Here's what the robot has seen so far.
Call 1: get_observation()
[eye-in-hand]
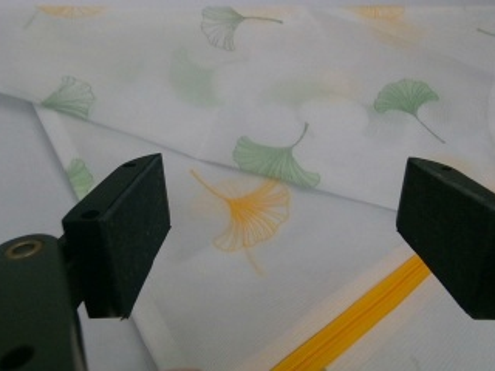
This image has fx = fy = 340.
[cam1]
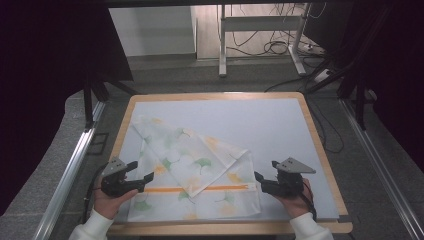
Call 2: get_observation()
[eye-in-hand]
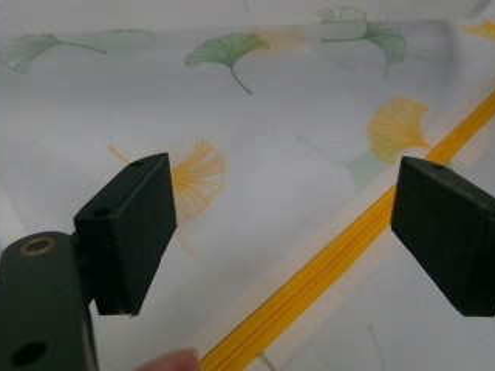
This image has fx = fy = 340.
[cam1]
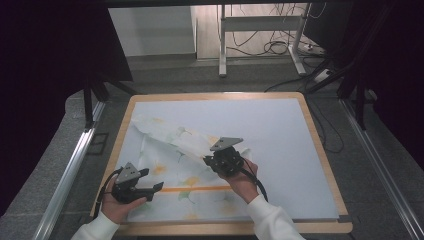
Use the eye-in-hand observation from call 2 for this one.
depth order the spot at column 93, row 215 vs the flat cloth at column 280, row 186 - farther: The flat cloth at column 280, row 186.
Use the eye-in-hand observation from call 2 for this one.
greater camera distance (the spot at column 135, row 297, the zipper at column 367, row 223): The zipper at column 367, row 223.
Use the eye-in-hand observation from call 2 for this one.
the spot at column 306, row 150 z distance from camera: 0.177 meters.
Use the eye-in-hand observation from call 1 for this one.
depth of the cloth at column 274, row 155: 0.210 meters.
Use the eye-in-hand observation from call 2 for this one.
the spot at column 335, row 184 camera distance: 0.166 meters.
